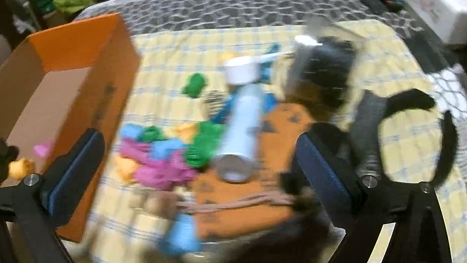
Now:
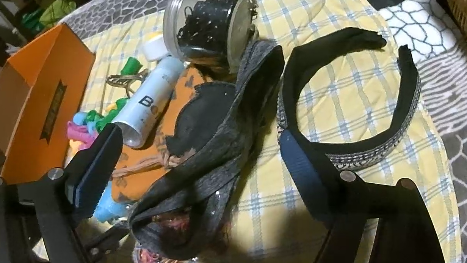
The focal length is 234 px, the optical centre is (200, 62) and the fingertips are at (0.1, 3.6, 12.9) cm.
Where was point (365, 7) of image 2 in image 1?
[416, 70]
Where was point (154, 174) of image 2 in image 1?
[255, 211]
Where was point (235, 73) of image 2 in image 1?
[335, 115]
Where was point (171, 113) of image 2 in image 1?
[273, 147]
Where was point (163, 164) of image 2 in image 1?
[273, 202]
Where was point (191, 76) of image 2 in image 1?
[297, 112]
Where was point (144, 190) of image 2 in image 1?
[243, 228]
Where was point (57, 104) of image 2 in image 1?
[103, 108]
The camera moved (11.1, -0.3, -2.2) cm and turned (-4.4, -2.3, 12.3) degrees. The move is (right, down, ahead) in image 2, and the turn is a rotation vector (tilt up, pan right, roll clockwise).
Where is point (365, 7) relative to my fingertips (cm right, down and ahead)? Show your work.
Same point in image 1: (416, 70)
Lens distortion: too large to triangulate
Estimated depth ≈ 24.2 cm
Right of the camera ≈ 21.4 cm
Down from the camera ≈ -7.2 cm
Offset = (right, down, depth) − fingertips = (21.4, -7.2, 24.2) − (0.1, 3.6, 12.9) = (21.3, -10.8, 11.3) cm
Between the fingers? no
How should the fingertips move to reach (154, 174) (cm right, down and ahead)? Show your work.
Same point in image 1: (255, 211)
Lens distortion: too large to triangulate
Estimated depth ≈ 18.0 cm
Right of the camera ≈ -3.9 cm
Down from the camera ≈ 9.5 cm
Offset = (right, down, depth) − fingertips = (-3.9, 9.5, 18.0) − (0.1, 3.6, 12.9) = (-4.0, 5.9, 5.1) cm
Between the fingers? no
